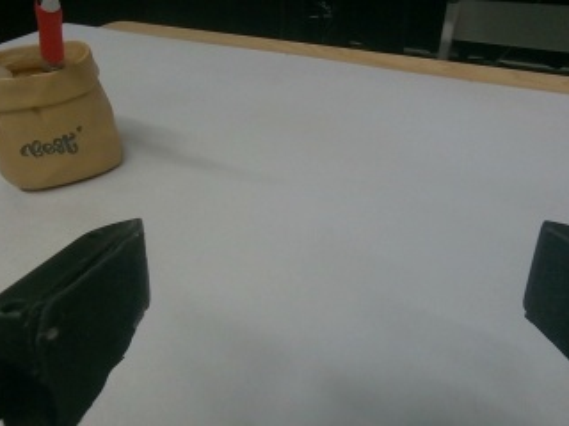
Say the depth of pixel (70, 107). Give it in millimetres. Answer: Around 245 millimetres
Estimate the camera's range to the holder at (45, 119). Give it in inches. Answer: Around 9.5 inches
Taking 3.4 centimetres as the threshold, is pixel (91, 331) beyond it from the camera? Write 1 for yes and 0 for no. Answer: 1
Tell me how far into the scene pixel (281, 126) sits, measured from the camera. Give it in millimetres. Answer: Around 318 millimetres
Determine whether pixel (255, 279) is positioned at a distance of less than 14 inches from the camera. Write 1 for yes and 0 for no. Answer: 1
